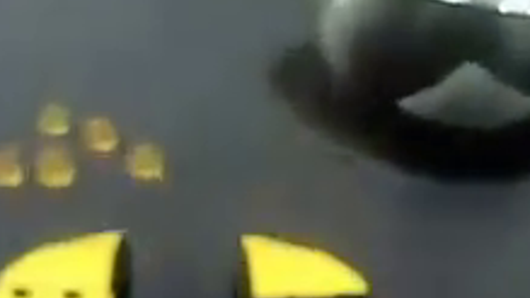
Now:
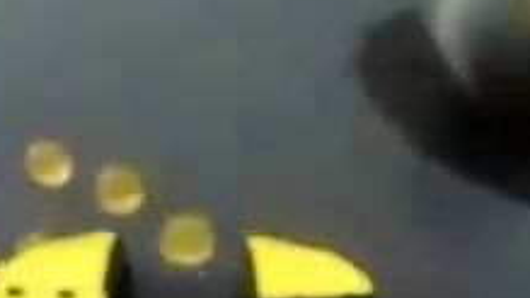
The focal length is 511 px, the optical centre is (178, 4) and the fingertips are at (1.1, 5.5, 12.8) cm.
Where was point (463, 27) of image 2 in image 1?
[346, 51]
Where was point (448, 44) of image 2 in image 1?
[335, 64]
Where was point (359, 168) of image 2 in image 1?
[278, 161]
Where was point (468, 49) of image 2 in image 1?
[350, 67]
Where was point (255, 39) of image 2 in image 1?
[195, 57]
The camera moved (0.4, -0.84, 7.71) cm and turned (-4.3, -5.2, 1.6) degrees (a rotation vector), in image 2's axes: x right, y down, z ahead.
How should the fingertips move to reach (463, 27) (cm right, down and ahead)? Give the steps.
Match in image 1: (346, 51)
Lens distortion: too large to triangulate
Estimated depth ≈ 14.6 cm
Right of the camera ≈ 9.2 cm
Down from the camera ≈ 0.7 cm
From the fingertips = (right, down, depth) − fingertips = (9.2, 0.7, 14.6) − (1.1, 5.5, 12.8) = (8.1, -4.8, 1.8) cm
Between the fingers? no
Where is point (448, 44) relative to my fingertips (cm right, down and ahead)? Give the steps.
Match in image 1: (335, 64)
Lens distortion: too large to triangulate
Estimated depth ≈ 15.9 cm
Right of the camera ≈ 9.4 cm
Down from the camera ≈ 1.4 cm
From the fingertips = (right, down, depth) − fingertips = (9.4, 1.4, 15.9) − (1.1, 5.5, 12.8) = (8.3, -4.1, 3.1) cm
Between the fingers? no
